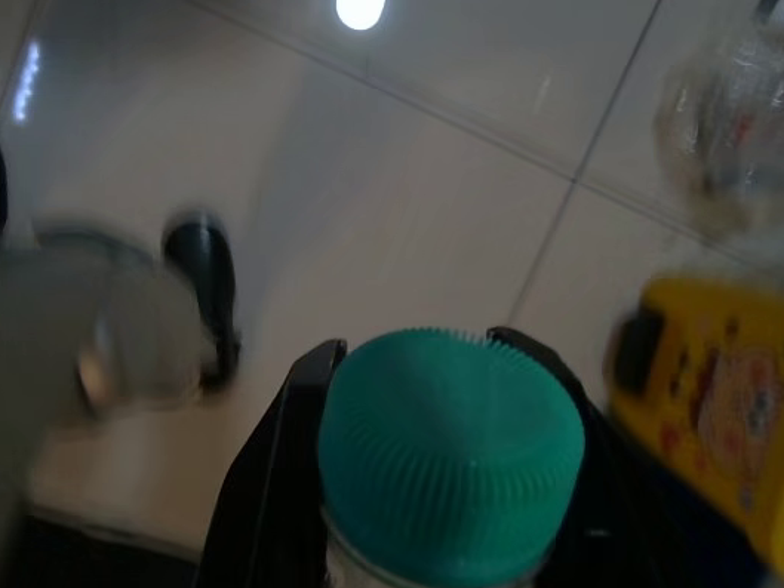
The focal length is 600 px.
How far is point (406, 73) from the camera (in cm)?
60.9
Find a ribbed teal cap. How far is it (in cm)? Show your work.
Location: (452, 436)
Opposite edges: (321, 429), (571, 492)
Span in the image = √((571 - 321)² + (492 - 429)²) = 258 px
Physical span ≈ 2.8 cm
Distance = focal length · physical span / span in the image = 600 · 2.8 / 258 = 6.5 cm
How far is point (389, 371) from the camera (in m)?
0.07
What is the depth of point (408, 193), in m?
0.63
